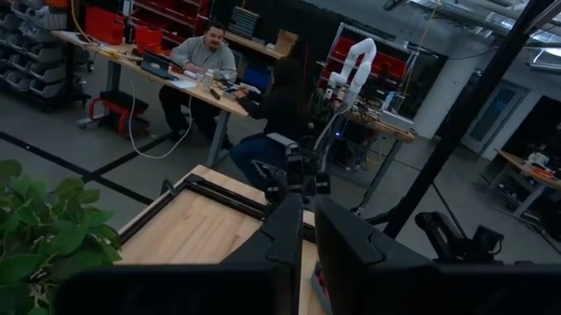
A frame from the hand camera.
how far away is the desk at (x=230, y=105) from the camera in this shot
Approximately 2.249 metres.
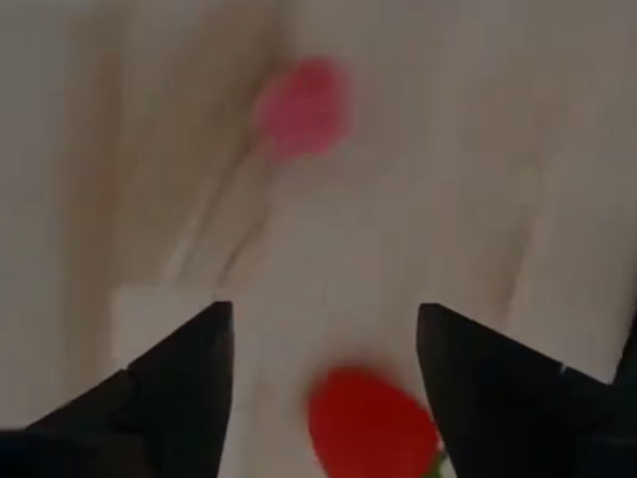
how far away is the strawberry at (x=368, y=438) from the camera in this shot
Approximately 0.162 metres.
